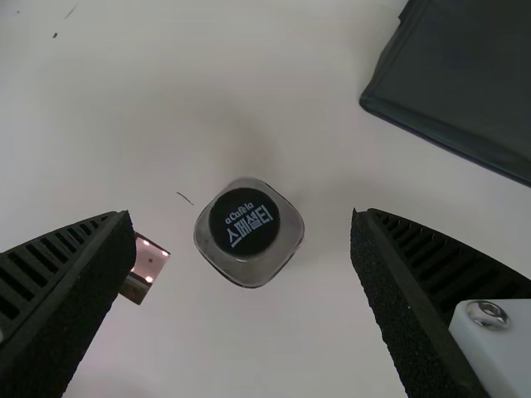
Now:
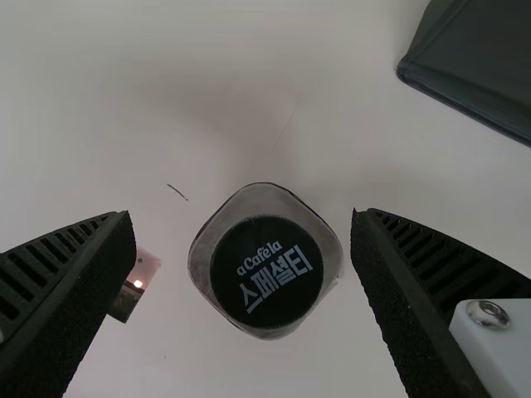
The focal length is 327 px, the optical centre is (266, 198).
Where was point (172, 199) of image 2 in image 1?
[180, 204]
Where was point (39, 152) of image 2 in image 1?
[74, 167]
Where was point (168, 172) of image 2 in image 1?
[177, 182]
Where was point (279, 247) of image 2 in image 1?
[252, 206]
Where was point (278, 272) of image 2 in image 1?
[251, 221]
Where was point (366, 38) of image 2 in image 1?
[335, 77]
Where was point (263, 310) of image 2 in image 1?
[241, 245]
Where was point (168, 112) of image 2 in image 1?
[178, 135]
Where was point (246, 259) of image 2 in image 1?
[231, 214]
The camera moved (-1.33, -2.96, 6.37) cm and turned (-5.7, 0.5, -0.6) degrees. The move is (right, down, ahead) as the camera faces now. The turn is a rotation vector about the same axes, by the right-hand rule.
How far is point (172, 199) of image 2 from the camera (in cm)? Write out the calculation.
In image 1: (180, 204)
Lens distortion: small
With the camera's turn undone = (180, 204) rotated by (5.7, -0.5, 0.6) degrees = (177, 170)
Disparity in y = 170 - 199 = -29 px
Pixels from centre = 170 - 198 = -28 px
Depth = (focal length * move down - pixels from centre * move ahead) / disparity = (327 * (-2.96) - (-28) * 6.37) / (-29) = (-967.92 - (-178.36)) / (-29) = -789.56 / (-29) = 27.2 cm
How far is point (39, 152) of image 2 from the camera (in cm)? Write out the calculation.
In image 1: (74, 167)
Lens distortion: small
With the camera's turn undone = (74, 167) rotated by (5.7, -0.5, 0.6) degrees = (68, 131)
Disparity in x = 68 - 39 = 29 px
Pixels from centre = 68 - 266 = -198 px
Depth = (focal length * move right - pixels from centre * move ahead) / disparity = (327 * (-1.33) - (-198) * 6.37) / 29 = (-434.91 - (-1261.26)) / 29 = 826.35 / 29 = 28.5 cm
